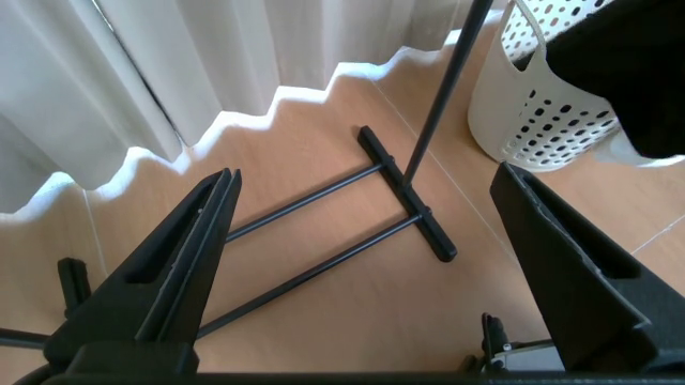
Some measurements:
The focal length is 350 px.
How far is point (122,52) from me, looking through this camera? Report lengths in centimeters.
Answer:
59.2 centimeters
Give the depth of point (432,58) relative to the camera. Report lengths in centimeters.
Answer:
110.1 centimeters
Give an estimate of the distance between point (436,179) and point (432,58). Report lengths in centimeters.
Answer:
44.4 centimeters
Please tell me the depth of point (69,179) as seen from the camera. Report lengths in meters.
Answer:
0.817 meters
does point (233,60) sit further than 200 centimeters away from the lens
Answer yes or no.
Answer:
no
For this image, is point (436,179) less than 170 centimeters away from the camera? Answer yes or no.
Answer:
yes
